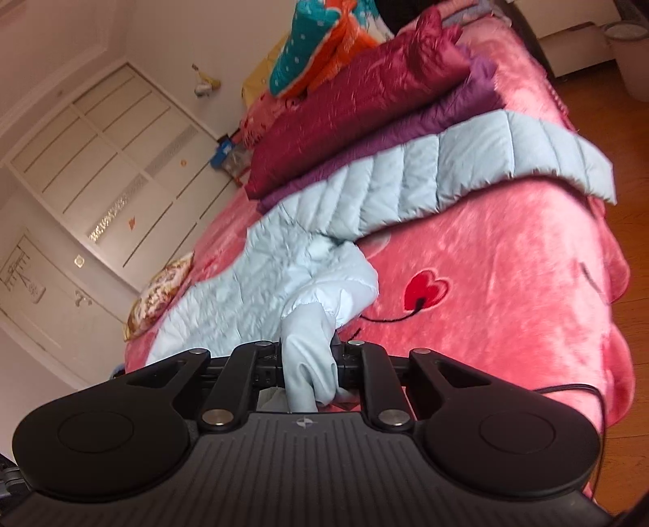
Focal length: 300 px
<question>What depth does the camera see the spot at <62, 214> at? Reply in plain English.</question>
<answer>The camera sees the spot at <62, 214> at a depth of 186.0 cm.</answer>
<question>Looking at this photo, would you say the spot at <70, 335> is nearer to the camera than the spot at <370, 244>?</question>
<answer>no</answer>
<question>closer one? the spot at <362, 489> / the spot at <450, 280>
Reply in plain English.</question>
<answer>For the spot at <362, 489> versus the spot at <450, 280>, closer to the camera is the spot at <362, 489>.</answer>
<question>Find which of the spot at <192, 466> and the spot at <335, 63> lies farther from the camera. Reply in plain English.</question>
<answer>Comparing the spot at <335, 63> and the spot at <192, 466>, the more distant object is the spot at <335, 63>.</answer>
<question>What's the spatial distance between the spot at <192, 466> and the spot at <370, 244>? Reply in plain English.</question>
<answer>The spot at <370, 244> lies at a distance from the spot at <192, 466> of about 36.3 cm.</answer>
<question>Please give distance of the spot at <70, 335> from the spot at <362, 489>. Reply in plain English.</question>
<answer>The vector from the spot at <70, 335> to the spot at <362, 489> has a length of 312.2 cm.</answer>
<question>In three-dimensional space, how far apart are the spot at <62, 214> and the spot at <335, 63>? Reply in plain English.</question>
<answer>As the crow flies, the spot at <62, 214> to the spot at <335, 63> is 239.5 cm.</answer>
